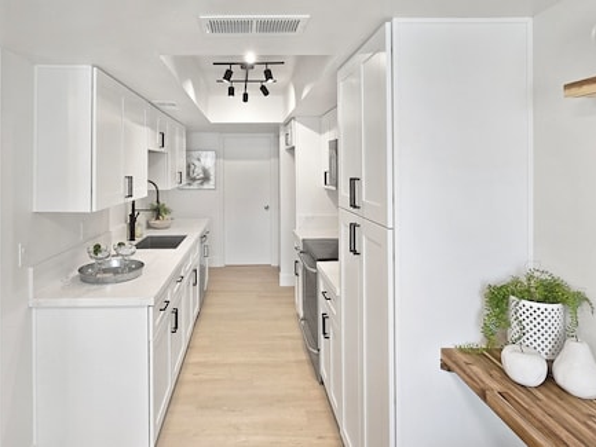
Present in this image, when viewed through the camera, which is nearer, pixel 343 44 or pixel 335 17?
pixel 335 17

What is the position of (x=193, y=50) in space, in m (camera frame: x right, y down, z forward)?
(-0.50, -0.82, 2.12)

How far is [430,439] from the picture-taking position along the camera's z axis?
1.82 metres

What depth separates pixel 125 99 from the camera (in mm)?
2953

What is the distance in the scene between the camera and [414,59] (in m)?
1.78

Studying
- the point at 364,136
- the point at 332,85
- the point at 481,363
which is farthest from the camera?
the point at 332,85

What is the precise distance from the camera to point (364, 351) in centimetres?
216

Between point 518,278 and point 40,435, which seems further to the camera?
point 40,435

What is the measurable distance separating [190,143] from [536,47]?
6.06 m

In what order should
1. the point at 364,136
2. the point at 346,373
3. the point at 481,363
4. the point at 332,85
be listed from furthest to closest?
1. the point at 332,85
2. the point at 346,373
3. the point at 364,136
4. the point at 481,363

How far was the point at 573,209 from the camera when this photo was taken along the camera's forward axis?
5.22 ft

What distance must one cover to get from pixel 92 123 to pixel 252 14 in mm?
1164

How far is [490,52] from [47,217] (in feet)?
7.72

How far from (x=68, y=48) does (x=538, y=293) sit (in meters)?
2.19

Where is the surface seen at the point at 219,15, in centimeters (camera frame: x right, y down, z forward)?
(-30, -78, 169)

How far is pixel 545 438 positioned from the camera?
1.23 metres

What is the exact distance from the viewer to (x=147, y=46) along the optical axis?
206 centimetres

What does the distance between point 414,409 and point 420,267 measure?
21.8 inches

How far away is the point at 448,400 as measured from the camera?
1832 millimetres

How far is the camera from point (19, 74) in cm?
209

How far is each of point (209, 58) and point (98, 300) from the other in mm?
2823

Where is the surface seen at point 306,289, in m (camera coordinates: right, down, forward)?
(0.06, 0.55, 3.79)

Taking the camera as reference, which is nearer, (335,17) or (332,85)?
(335,17)
